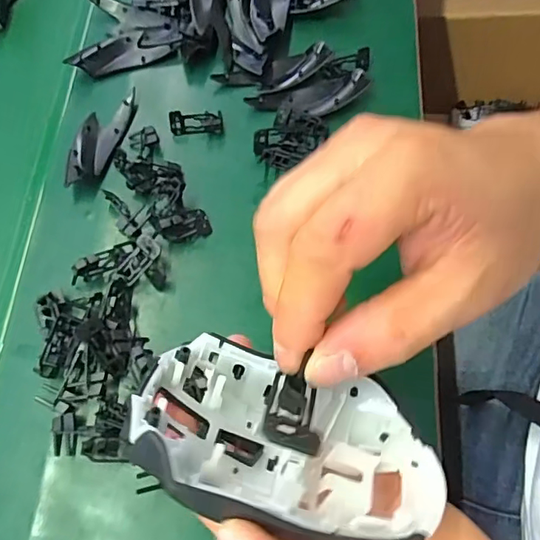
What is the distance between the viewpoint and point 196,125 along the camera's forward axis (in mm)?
414

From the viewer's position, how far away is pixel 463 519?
228mm

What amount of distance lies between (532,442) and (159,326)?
274mm

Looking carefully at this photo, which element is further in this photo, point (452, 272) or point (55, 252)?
point (55, 252)

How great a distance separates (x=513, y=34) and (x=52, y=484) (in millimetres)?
978

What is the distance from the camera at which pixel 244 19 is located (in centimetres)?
44.1

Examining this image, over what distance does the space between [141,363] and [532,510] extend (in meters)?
0.278

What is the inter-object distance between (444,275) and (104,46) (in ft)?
1.231

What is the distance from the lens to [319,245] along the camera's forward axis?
0.549ft

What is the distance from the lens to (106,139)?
16.10 inches

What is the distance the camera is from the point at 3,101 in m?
0.439

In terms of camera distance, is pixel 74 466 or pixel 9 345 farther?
pixel 9 345

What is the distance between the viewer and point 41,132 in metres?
0.421

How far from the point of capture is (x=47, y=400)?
0.331m

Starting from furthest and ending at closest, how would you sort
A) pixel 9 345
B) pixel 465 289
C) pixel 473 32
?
pixel 473 32 > pixel 9 345 > pixel 465 289

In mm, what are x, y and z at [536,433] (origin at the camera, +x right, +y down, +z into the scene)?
(184, 113, 375)

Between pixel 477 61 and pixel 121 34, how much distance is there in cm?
74.1

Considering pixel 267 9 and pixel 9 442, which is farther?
pixel 267 9

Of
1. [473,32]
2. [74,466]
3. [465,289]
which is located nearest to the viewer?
[465,289]

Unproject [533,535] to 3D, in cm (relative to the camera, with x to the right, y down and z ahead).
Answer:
(17.2, 17.5, 35.5)

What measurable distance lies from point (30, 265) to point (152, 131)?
0.460 feet

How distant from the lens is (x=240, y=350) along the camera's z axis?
213 mm

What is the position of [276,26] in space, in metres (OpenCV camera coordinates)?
(0.005, -0.212, 0.444)
